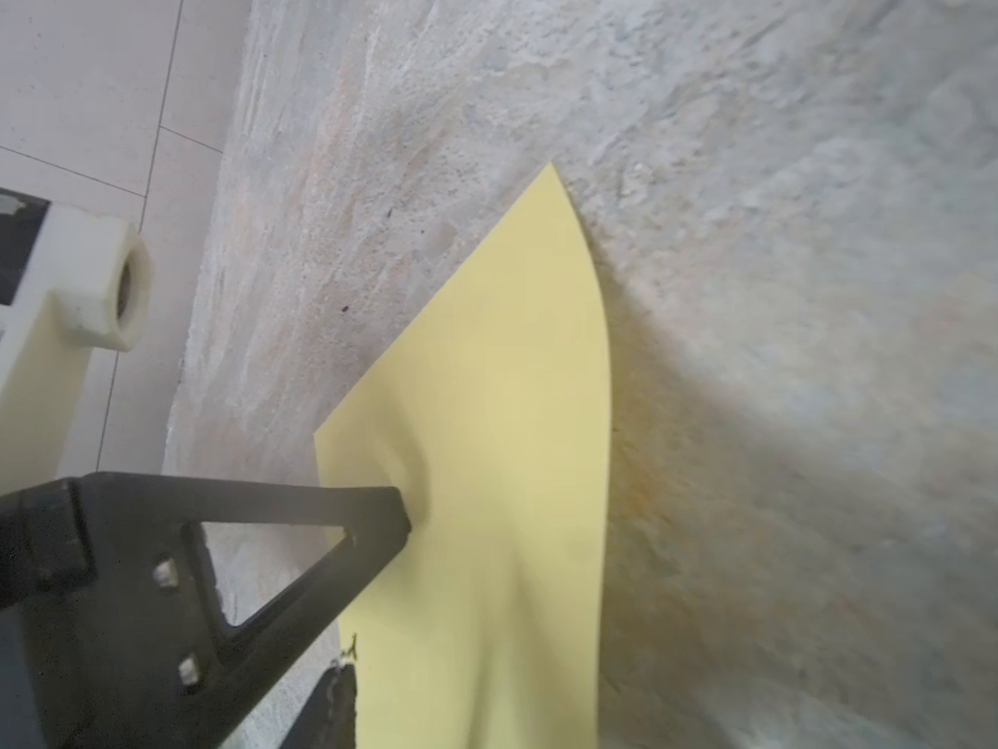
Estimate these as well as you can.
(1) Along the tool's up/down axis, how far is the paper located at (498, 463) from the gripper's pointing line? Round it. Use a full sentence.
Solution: The up/down move of the end effector in its own frame that lines it up with the paper located at (498, 463) is 1 cm up.
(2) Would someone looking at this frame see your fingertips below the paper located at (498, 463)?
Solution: Yes.
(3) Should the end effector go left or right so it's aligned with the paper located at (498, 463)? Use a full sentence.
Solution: To grasp the paper located at (498, 463), the jaws have to slide right.
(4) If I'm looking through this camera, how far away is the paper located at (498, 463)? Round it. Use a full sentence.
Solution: The camera is separated from the paper located at (498, 463) by 14 cm.
